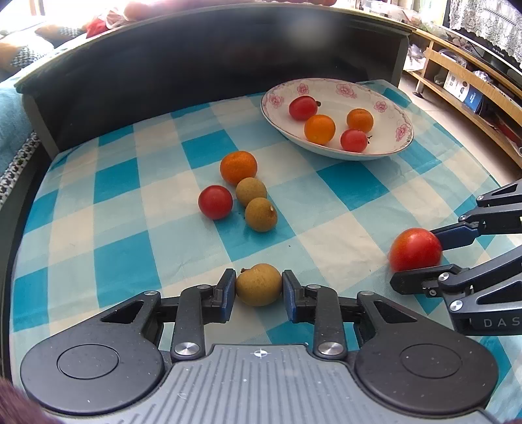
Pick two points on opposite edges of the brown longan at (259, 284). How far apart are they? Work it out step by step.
Real span ~ 2.6 cm
Opposite edges: (259, 263), (259, 306)
Span in pixels = 306 - 263 = 43 px
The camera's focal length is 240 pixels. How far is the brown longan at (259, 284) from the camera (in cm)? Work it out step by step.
Depth = focal length * real span / span in pixels = 240 * 2.6 / 43 = 14.5 cm
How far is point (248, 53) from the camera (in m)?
0.266
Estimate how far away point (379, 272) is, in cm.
16.6
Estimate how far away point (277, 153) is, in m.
0.246
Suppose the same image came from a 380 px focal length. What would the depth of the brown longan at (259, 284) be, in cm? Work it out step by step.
Depth = focal length * real span / span in pixels = 380 * 2.6 / 43 = 23.0 cm
